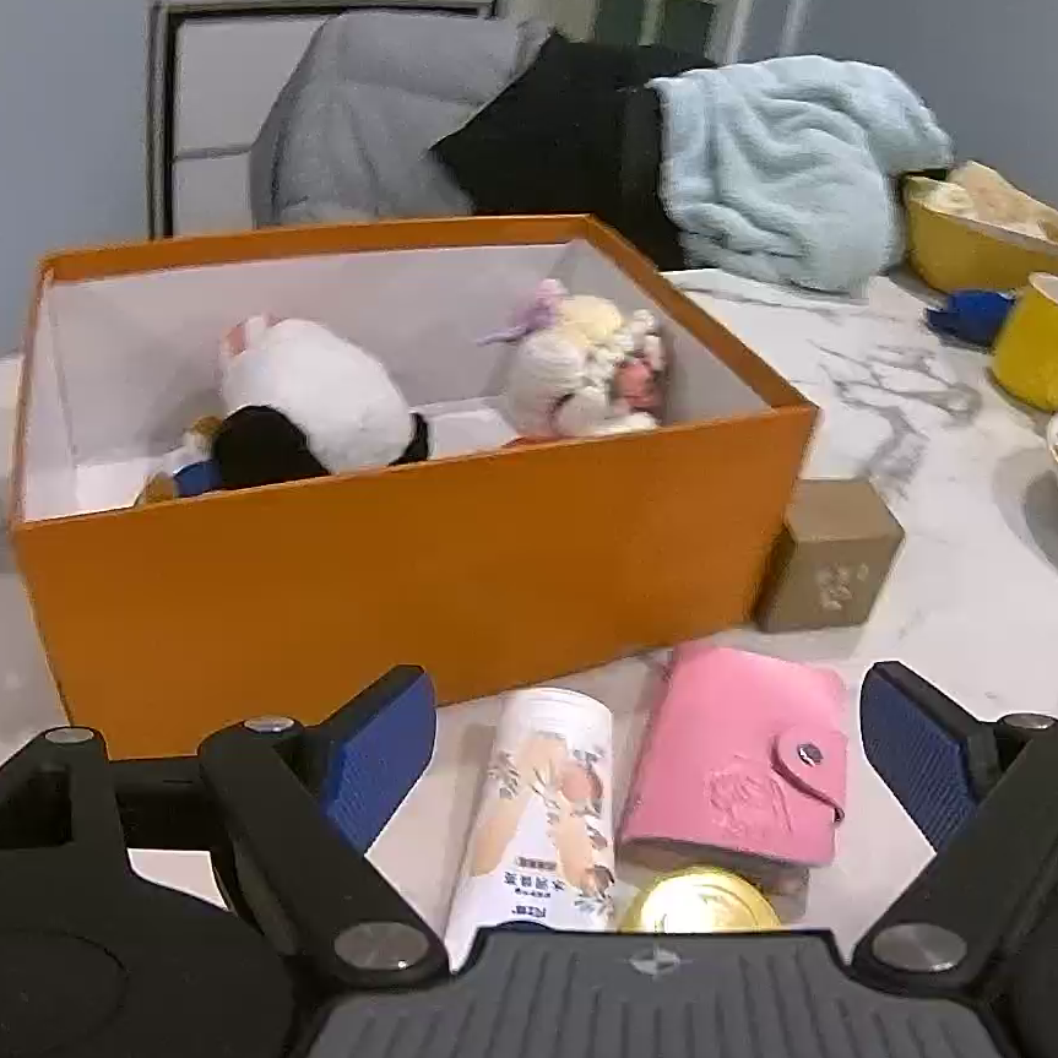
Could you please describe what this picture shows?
A gripper with blue pads faces a marble-patterned table holding an open orange box of soft toys, a pink wallet, a white printed tube, a small brown box and a round gold item.

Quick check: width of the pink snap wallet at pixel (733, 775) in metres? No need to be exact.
0.08

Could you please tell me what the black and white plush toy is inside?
The open orange box

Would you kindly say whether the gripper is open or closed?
The gripper is open.

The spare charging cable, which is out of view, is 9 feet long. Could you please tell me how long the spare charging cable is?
9 feet

